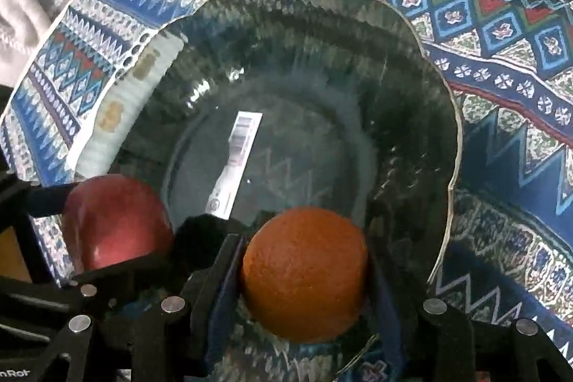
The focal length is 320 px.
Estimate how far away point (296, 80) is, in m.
0.211
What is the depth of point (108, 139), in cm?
22.7
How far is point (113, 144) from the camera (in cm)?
23.4
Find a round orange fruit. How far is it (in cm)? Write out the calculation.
Pixel: (304, 263)
Edges: (241, 270), (364, 279)
Size in the image = √((364 - 241)² + (279 - 270)²) = 123 px
Physical size ≈ 3.9 cm
Depth = focal length · physical size / size in the image = 320 · 3.9 / 123 = 10.1 cm
